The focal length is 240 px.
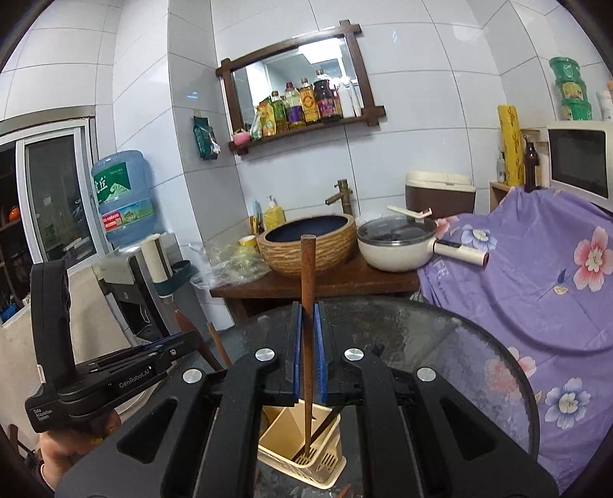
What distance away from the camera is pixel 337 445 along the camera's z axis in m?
0.193

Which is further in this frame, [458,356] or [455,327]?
[455,327]

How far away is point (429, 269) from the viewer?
0.681m

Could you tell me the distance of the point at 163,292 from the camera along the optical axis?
0.784 meters

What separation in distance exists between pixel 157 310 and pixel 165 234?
0.335m

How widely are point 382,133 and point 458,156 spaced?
38.4 centimetres

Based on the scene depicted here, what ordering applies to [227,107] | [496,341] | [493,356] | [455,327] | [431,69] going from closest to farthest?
[493,356]
[496,341]
[455,327]
[431,69]
[227,107]

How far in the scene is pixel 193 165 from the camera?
0.874 m

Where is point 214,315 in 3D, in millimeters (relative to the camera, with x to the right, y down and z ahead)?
(-449, 333, 1059)

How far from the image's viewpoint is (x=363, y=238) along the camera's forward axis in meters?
0.752

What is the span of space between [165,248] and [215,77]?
0.950 metres

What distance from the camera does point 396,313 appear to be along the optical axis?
0.552 metres

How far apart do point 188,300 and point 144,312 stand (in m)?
0.225

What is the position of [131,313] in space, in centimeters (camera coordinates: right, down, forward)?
(-84.0, 32.0, 86.9)

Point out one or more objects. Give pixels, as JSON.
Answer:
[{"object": "holder", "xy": [303, 461]}]

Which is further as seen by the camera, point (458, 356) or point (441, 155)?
point (441, 155)

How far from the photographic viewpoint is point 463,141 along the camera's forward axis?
84.3 centimetres

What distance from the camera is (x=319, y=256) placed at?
2.582 ft
